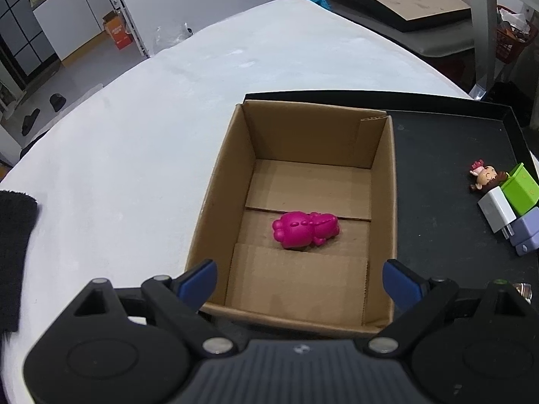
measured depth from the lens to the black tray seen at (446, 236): 0.294 m
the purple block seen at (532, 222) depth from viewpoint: 0.246 m
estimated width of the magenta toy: 0.032 m
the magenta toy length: 0.065 m
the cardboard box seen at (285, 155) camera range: 0.336 m
